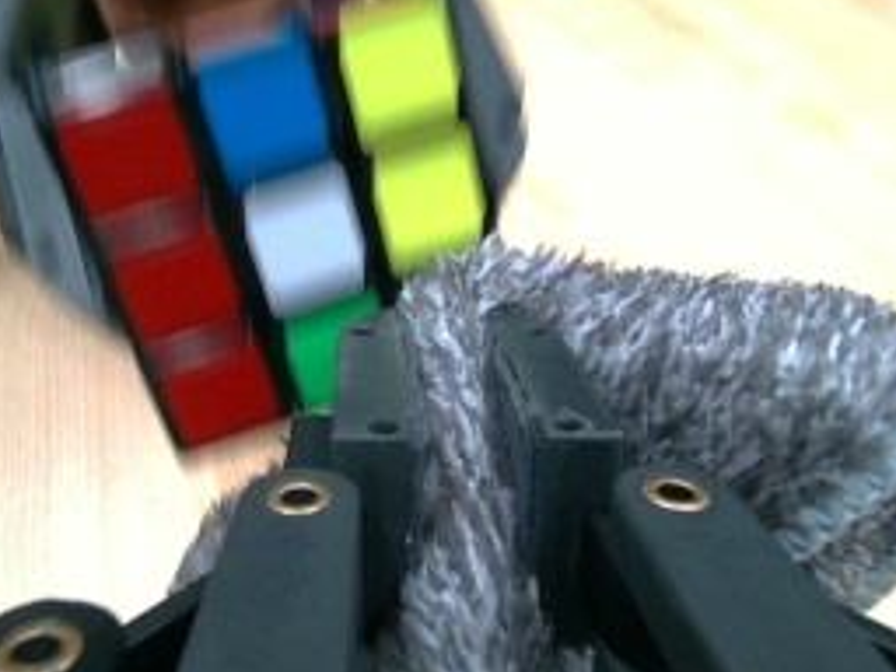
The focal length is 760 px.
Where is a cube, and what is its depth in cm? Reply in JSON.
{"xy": [271, 197], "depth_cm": 11.0}
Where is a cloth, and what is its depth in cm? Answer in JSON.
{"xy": [726, 407], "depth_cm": 8.3}
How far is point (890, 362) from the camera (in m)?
0.080
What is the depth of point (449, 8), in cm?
11.4
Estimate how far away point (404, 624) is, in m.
0.074
